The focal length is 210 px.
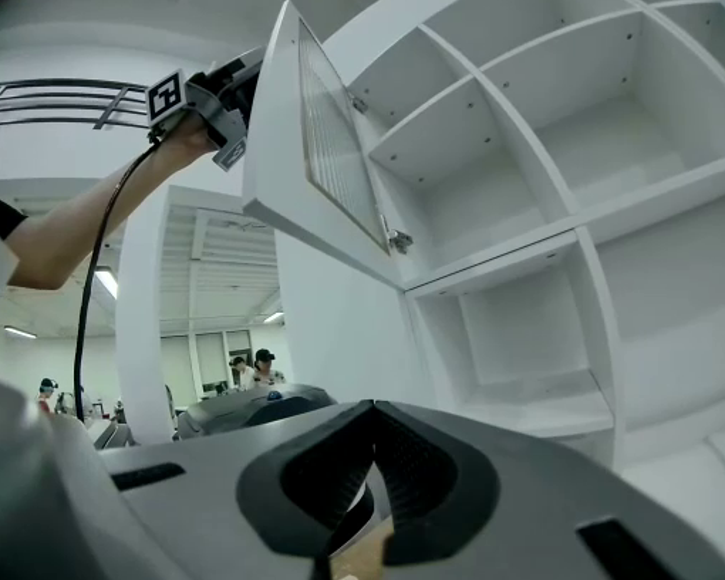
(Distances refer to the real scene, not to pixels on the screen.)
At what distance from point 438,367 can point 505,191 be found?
1.435 ft

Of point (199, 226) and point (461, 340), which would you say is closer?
point (461, 340)

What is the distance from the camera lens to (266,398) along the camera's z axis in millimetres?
531

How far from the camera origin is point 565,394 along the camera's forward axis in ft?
0.819

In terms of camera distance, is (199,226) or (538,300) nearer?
(538,300)

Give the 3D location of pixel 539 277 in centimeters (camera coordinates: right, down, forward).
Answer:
(38.1, -3.0, 38.1)

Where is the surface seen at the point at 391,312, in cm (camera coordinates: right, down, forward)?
(9.9, 7.4, 71.9)

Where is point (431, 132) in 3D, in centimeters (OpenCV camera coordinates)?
(14.2, -33.6, 38.7)

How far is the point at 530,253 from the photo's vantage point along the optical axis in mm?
232

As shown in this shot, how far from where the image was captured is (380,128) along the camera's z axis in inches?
21.26

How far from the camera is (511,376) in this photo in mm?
411

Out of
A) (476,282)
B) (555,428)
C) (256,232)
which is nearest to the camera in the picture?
(555,428)

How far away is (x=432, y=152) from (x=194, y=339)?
4.784m

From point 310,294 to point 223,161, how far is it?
886 millimetres

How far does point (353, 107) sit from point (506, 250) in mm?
529

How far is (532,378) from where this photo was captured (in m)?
0.377

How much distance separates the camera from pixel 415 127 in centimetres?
37.1

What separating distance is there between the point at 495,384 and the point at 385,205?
0.471 m

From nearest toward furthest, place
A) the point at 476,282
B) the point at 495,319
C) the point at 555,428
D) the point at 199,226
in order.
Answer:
1. the point at 555,428
2. the point at 476,282
3. the point at 495,319
4. the point at 199,226

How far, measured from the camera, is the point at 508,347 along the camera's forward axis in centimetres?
42.3

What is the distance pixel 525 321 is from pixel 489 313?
0.277 ft

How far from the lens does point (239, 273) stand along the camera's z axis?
2.871 metres

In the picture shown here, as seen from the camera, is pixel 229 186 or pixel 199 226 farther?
pixel 199 226
